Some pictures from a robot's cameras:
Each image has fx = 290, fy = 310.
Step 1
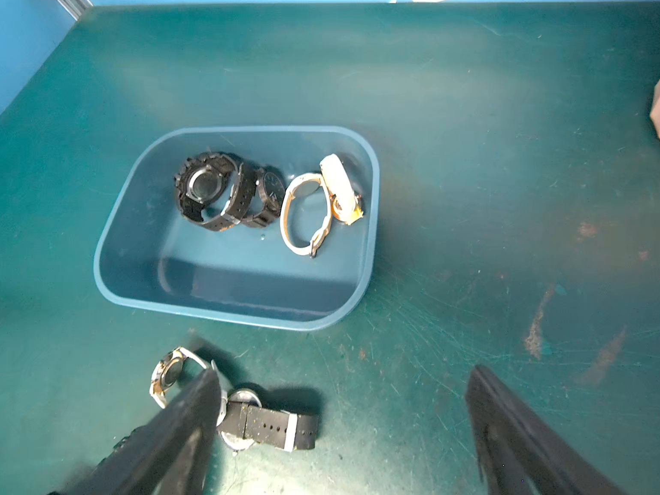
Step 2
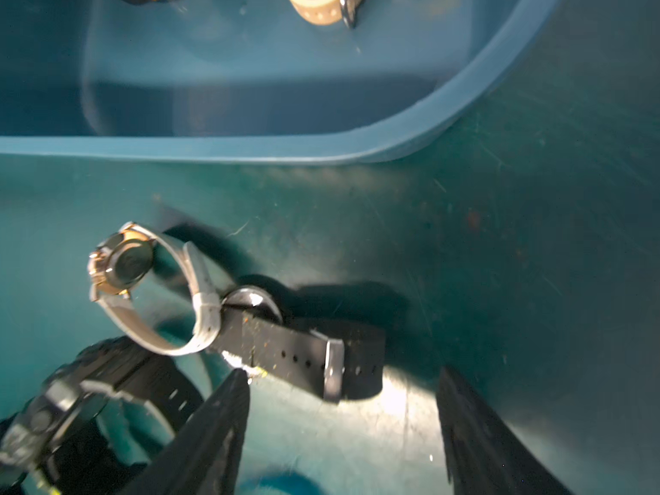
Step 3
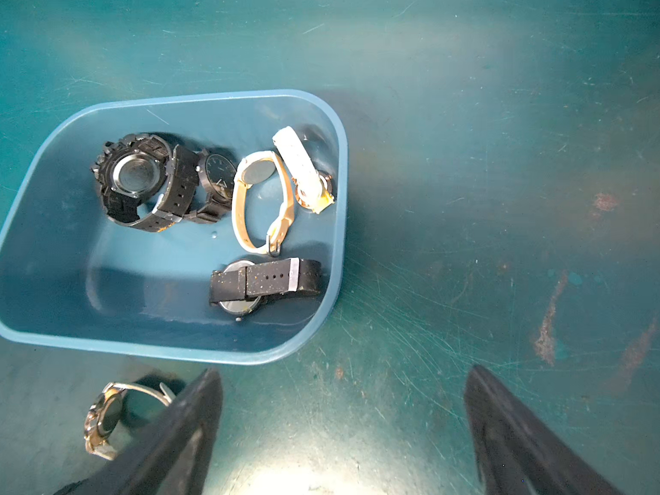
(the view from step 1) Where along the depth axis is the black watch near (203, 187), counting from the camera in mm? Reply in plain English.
It's about 305 mm away.

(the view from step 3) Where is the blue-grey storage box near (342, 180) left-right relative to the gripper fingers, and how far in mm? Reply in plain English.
3 mm right to line up with the blue-grey storage box near (342, 180).

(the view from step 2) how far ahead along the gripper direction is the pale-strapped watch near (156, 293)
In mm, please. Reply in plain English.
About 68 mm, forward only.

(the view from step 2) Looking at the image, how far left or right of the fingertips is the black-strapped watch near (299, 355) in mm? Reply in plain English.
14 mm left, roughly.

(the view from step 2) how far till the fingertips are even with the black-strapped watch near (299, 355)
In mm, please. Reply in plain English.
Close to 16 mm.

